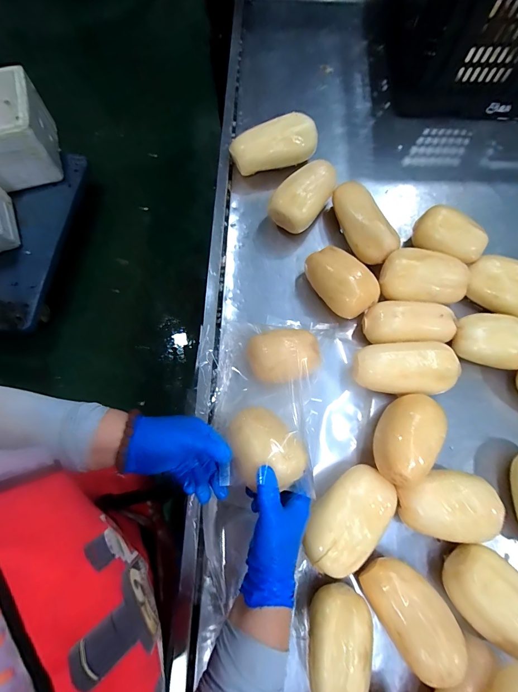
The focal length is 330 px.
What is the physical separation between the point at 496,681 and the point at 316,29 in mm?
1189

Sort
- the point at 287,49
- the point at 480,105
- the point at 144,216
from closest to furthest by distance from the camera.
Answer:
the point at 480,105 → the point at 287,49 → the point at 144,216

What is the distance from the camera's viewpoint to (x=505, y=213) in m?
0.617

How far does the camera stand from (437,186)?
0.636 m

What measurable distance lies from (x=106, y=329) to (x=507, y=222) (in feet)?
4.445

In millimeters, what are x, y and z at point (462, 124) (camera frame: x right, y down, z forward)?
(431, -467, 689)

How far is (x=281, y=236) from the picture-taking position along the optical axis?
610 millimetres

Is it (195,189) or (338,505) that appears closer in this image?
(338,505)

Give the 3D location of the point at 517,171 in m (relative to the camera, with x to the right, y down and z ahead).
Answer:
(0.519, -0.350, 0.653)

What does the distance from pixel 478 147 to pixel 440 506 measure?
0.694m

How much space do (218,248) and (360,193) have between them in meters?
0.260

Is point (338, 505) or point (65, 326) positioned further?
point (65, 326)

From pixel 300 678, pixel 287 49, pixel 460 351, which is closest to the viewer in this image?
pixel 300 678

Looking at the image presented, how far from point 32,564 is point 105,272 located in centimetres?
138.0

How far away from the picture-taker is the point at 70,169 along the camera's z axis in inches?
55.19

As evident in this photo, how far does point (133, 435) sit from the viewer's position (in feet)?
1.120

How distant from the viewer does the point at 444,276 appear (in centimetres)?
51.8

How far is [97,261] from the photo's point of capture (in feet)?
4.599

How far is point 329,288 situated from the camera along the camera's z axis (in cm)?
50.6

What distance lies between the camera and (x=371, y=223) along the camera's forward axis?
53.7cm

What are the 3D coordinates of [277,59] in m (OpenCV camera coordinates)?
(0.041, -0.649, 0.739)

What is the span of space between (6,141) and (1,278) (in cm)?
49.4

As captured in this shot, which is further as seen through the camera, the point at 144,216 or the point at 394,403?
the point at 144,216
